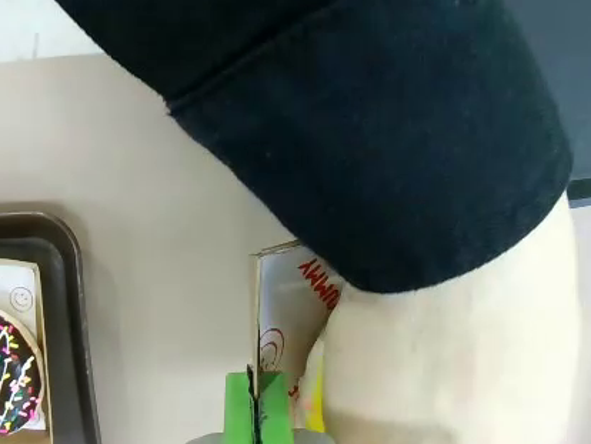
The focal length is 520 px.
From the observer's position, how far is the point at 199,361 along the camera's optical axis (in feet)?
1.155

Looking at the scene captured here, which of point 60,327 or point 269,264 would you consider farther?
point 60,327

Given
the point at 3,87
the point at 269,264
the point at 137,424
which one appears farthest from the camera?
the point at 137,424

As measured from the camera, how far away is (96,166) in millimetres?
326

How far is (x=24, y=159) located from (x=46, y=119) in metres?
0.031

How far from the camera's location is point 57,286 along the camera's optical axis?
0.325 metres

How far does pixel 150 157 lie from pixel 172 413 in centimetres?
18.5

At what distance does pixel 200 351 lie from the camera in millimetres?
352

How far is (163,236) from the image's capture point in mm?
339

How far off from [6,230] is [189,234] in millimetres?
126

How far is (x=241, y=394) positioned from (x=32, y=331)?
0.788ft

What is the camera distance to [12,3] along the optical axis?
30.4 cm

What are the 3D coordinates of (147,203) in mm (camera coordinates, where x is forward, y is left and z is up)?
(335, 98, 13)

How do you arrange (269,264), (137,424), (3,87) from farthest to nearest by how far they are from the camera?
(137,424) → (3,87) → (269,264)

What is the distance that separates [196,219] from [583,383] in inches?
15.10

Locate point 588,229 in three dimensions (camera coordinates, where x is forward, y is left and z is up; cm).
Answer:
(40.4, -25.8, -0.4)

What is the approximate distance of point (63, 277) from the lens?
0.325 metres

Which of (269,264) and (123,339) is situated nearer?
(269,264)

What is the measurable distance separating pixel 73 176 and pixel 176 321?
123mm

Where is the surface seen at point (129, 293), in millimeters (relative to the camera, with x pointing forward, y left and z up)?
(338, 113, -49)

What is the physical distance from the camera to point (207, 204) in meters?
0.342

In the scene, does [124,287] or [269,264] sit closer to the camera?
[269,264]

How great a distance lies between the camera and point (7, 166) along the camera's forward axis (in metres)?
0.314
